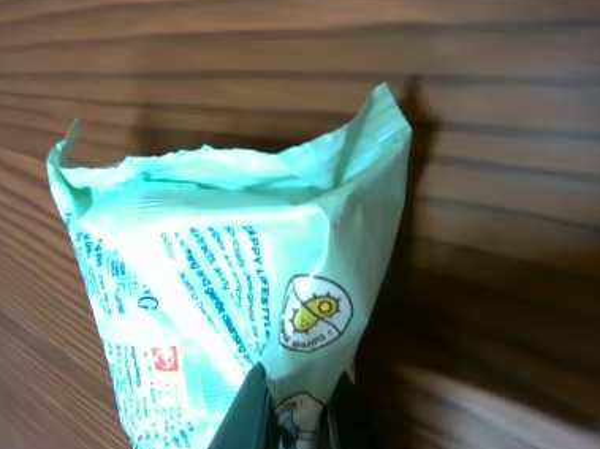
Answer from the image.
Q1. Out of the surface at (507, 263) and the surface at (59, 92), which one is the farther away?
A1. the surface at (59, 92)

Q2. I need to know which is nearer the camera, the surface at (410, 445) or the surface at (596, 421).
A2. the surface at (596, 421)

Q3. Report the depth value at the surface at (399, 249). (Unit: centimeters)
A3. 9.5 centimeters

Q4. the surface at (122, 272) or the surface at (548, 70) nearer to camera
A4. the surface at (548, 70)

